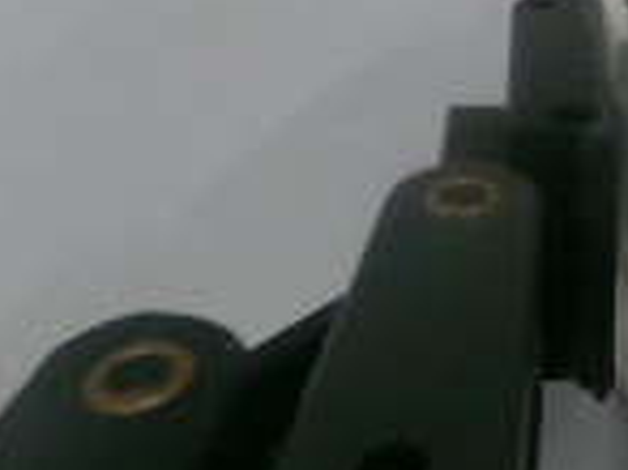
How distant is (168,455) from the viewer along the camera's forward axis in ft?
0.21

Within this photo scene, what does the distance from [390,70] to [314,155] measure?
0.01 m

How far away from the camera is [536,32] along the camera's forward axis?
0.09 meters

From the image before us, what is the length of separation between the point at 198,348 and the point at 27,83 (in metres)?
0.06

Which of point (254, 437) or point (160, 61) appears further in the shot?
point (160, 61)

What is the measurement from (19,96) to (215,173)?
0.081ft

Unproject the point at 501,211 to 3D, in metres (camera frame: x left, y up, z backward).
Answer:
(-0.016, 0.002, -0.077)

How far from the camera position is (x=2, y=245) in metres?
0.11

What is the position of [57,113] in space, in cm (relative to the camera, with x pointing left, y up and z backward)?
(2.8, 1.4, -11.6)

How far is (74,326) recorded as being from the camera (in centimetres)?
11.1

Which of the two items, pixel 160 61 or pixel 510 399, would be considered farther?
pixel 160 61

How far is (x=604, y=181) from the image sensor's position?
80 mm

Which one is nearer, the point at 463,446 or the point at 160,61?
the point at 463,446

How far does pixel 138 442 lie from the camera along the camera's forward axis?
0.07 metres

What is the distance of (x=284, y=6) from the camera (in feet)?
0.38

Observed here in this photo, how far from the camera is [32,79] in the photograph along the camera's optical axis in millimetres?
118

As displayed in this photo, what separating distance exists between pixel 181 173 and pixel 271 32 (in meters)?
0.02

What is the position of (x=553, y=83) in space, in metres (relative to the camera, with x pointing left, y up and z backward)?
(-0.022, 0.014, -0.085)

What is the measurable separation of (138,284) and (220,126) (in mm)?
20

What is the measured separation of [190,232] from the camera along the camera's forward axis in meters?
0.11
